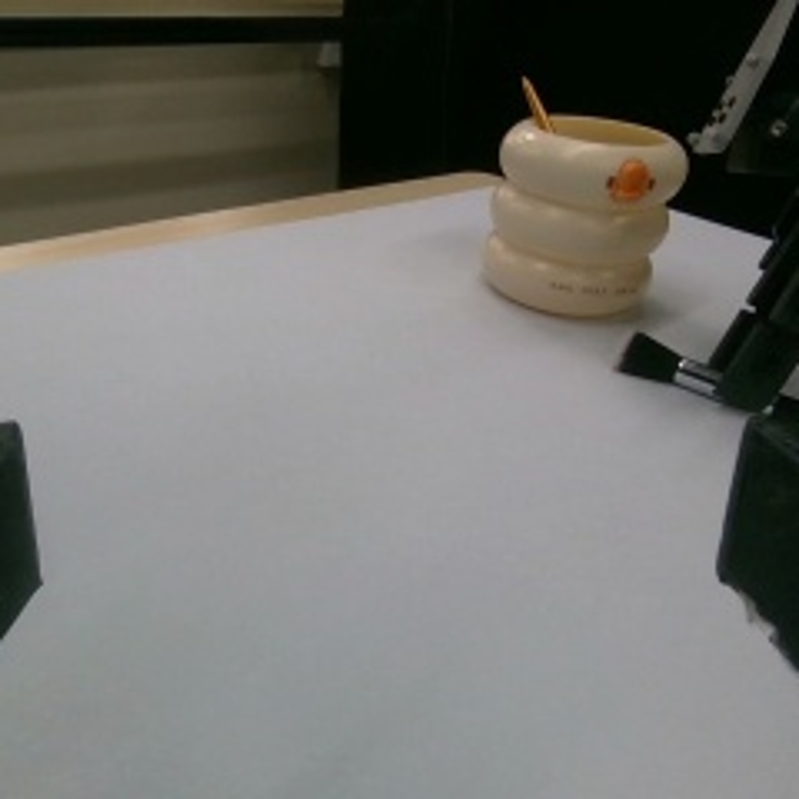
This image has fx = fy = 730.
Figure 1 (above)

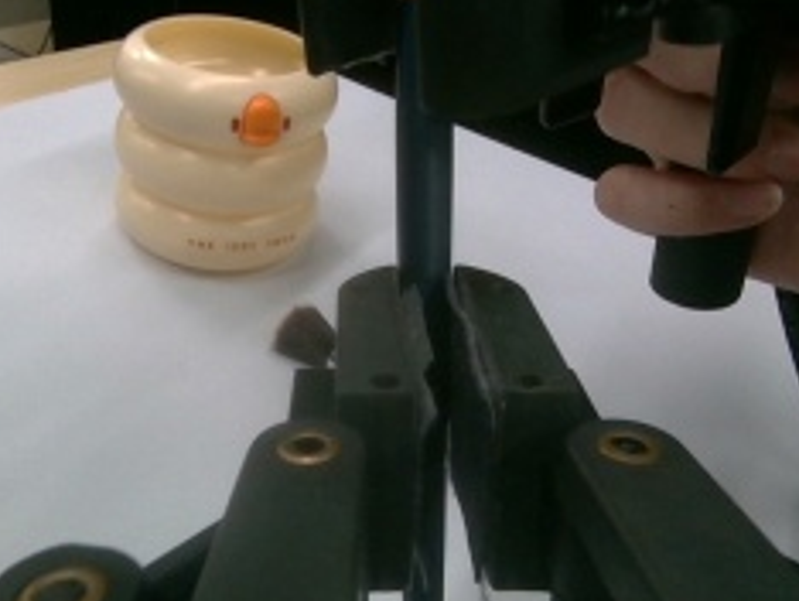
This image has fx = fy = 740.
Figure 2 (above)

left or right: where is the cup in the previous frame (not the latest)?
Right
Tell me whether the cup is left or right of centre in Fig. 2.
Left
